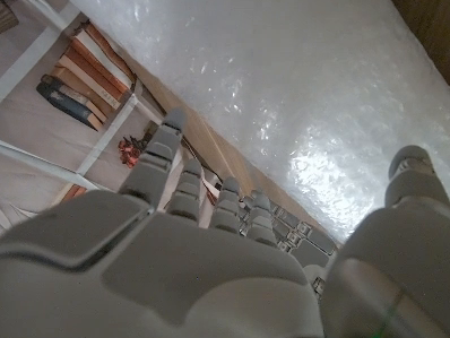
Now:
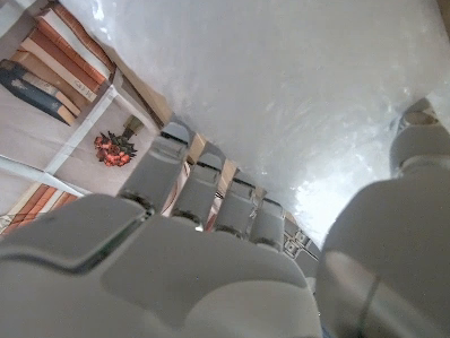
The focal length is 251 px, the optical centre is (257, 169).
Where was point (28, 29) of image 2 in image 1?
[64, 48]
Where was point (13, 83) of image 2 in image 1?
[51, 94]
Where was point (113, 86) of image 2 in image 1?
[134, 94]
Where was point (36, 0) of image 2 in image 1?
[71, 22]
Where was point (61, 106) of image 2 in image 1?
[91, 114]
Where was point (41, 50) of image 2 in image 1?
[74, 65]
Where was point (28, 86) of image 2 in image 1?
[64, 97]
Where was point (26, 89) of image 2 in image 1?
[62, 100]
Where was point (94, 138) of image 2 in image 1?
[118, 142]
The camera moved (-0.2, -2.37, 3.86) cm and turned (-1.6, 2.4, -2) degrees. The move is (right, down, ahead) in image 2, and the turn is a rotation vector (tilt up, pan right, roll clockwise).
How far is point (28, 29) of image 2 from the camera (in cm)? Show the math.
Same point in image 1: (64, 48)
Lens distortion: small, but non-square pixels can throw off triangulation
Depth by eye ~ 36.4 cm
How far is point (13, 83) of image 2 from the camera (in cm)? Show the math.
Same point in image 1: (51, 94)
Lens distortion: small, but non-square pixels can throw off triangulation
Depth by eye ~ 37.1 cm
